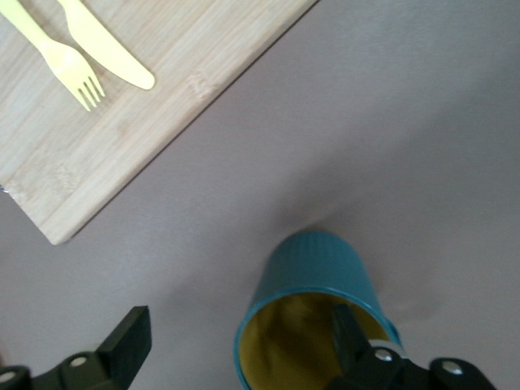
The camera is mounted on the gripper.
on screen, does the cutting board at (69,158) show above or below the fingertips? Above.
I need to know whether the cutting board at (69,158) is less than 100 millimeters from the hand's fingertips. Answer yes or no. No.
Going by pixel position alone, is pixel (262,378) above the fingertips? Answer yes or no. No.
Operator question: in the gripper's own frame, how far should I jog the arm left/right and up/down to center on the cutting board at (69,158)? Left by 140 millimeters and up by 80 millimeters.
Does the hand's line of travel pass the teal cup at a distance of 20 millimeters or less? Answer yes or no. No.
